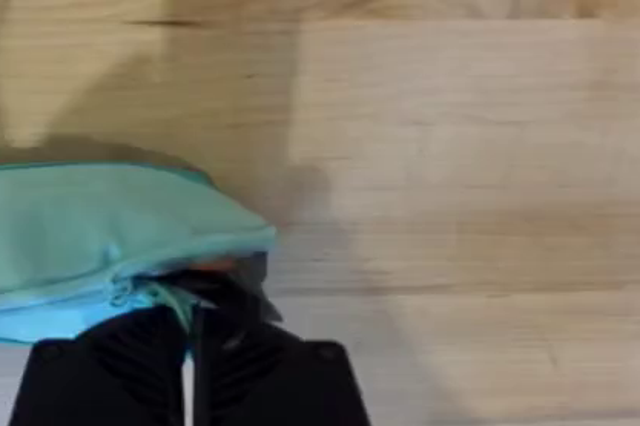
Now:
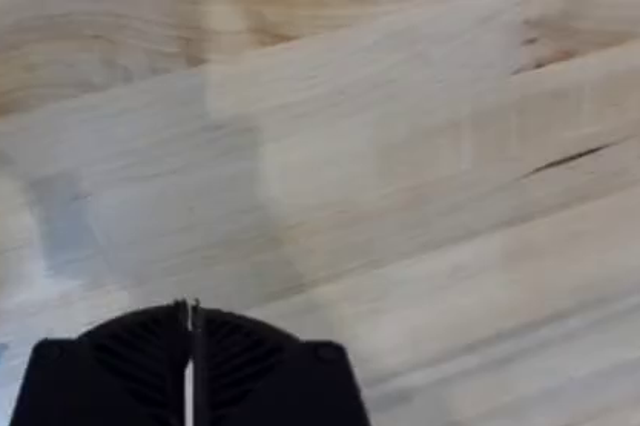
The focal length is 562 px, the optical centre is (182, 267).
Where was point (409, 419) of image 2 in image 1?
out of view
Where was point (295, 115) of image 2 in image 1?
out of view
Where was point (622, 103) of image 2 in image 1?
out of view
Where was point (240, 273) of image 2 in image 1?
[528, 251]
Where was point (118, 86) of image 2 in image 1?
[503, 18]
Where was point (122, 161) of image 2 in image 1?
[471, 97]
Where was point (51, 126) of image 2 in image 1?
[424, 42]
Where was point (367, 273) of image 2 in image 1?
out of view
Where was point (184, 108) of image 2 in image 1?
[553, 58]
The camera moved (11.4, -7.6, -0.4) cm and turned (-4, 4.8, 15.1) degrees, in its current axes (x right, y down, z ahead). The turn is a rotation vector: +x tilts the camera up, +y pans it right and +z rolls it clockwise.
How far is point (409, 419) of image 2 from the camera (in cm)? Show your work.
Match in image 1: out of view, so can't triangulate
Estimated depth ≈ 39.4 cm
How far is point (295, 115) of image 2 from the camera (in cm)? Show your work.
Match in image 1: out of view, so can't triangulate
Estimated depth ≈ 27.8 cm
